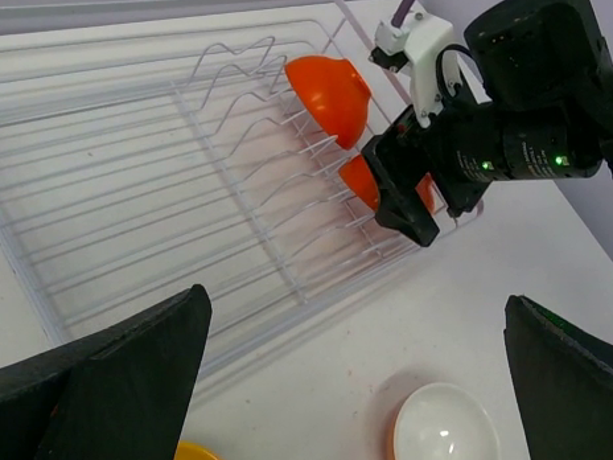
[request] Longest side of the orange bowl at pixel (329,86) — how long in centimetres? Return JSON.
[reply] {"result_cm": 9.6}
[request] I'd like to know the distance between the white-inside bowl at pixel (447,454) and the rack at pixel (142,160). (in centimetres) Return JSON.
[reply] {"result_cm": 41.7}
